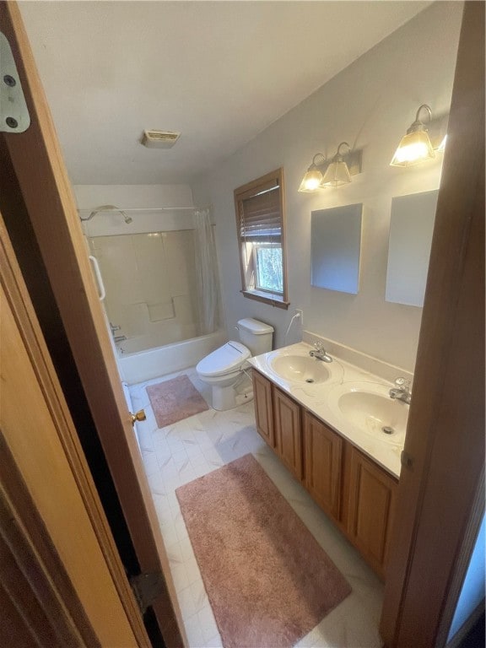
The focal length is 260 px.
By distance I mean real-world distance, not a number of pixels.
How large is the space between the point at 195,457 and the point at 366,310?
159 cm

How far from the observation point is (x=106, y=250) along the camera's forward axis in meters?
3.05

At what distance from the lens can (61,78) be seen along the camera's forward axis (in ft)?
3.69

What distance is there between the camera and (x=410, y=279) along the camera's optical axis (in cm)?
117

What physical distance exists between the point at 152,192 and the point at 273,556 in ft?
11.4

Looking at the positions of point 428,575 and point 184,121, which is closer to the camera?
point 428,575

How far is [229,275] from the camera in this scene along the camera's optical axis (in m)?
2.86

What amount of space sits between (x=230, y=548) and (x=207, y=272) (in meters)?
2.56

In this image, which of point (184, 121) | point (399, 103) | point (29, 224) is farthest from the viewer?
point (184, 121)

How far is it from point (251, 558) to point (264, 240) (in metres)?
2.09

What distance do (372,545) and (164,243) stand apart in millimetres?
3390

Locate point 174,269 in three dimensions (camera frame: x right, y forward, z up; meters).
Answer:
(-0.94, 3.48, 0.74)

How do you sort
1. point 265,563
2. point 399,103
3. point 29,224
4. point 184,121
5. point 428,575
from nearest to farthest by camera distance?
point 29,224
point 428,575
point 399,103
point 265,563
point 184,121

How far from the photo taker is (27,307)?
37cm

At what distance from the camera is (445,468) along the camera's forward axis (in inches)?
24.6

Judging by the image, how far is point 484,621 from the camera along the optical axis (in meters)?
0.98

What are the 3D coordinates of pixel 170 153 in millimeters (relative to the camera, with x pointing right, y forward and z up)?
(-597, 2092, 1398)

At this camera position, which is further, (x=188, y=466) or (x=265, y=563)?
(x=188, y=466)

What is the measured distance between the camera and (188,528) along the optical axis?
146 centimetres

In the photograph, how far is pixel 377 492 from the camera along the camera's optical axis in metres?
1.01

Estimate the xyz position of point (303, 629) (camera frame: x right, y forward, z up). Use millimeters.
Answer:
(250, 1059, -1267)

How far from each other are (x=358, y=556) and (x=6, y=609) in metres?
1.54
